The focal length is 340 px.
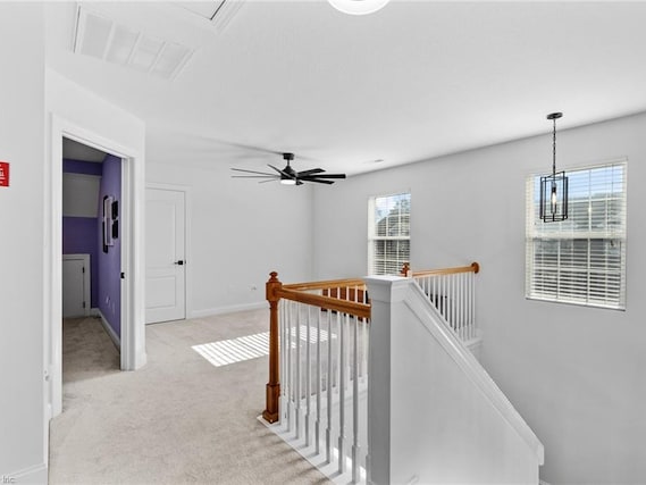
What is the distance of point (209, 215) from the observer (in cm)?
584

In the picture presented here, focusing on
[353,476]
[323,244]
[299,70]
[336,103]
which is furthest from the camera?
[323,244]

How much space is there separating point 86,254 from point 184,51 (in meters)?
4.96

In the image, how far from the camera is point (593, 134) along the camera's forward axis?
3363 mm

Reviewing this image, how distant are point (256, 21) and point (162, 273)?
4426 mm

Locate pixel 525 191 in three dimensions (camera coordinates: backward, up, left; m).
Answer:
(-3.88, 0.61, -2.41)

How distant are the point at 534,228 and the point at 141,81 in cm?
419

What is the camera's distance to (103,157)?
527cm

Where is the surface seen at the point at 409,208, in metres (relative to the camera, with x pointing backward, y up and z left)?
(-5.28, 0.54, -1.38)

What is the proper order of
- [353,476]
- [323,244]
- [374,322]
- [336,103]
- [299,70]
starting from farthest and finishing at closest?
[323,244] > [336,103] > [299,70] > [353,476] > [374,322]

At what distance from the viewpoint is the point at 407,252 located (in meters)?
5.37

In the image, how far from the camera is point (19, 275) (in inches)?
67.1

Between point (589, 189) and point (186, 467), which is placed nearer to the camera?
point (186, 467)

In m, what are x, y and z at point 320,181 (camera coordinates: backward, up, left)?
(-4.53, 0.83, 0.02)

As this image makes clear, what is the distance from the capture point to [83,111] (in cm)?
276

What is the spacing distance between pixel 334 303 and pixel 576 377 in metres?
3.29

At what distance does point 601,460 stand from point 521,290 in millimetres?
1824

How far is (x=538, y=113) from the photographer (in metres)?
3.09

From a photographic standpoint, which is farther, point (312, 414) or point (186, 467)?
point (312, 414)

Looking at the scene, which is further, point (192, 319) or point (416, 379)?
point (192, 319)

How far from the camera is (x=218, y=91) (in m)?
2.76

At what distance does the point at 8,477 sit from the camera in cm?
168

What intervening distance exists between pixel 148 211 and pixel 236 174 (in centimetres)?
161
